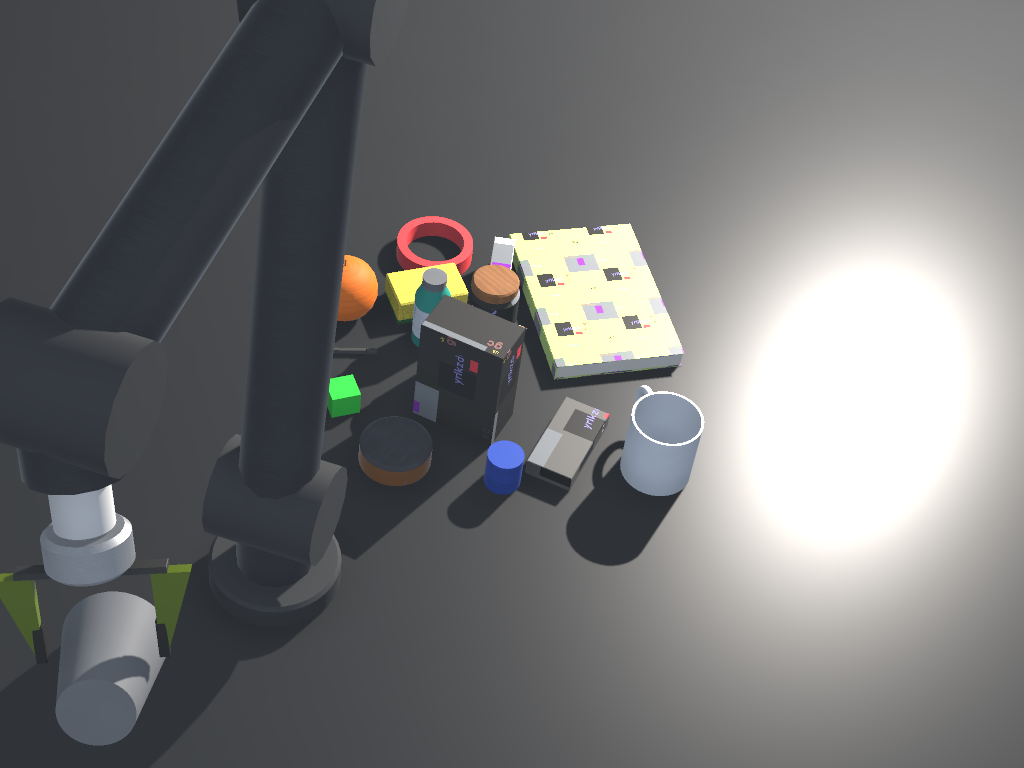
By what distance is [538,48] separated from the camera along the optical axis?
2672 mm

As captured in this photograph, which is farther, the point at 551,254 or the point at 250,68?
the point at 551,254

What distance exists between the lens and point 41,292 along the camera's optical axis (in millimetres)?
2212

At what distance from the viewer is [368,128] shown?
2500mm

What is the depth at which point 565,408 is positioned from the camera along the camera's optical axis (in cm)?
213.8

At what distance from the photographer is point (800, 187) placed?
2.510 m

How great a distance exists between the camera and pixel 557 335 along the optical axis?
2222 millimetres

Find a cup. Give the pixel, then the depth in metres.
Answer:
(106,666), 1.409 metres

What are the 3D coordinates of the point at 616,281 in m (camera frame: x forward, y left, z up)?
(2.302, -0.136, 0.133)

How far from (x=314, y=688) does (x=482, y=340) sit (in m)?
0.440

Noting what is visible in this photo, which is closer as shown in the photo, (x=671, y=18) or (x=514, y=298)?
(x=514, y=298)

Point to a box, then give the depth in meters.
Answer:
[567,443], 2.100 meters

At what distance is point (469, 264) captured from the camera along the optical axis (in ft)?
7.625

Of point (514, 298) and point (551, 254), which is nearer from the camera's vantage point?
point (514, 298)

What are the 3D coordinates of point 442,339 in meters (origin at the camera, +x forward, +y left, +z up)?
(2.030, 0.080, 0.051)

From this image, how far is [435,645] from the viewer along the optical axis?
191.0 cm

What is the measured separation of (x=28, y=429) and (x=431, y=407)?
2.790 ft

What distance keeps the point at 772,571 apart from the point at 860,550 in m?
0.115

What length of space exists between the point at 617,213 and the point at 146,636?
1.153m
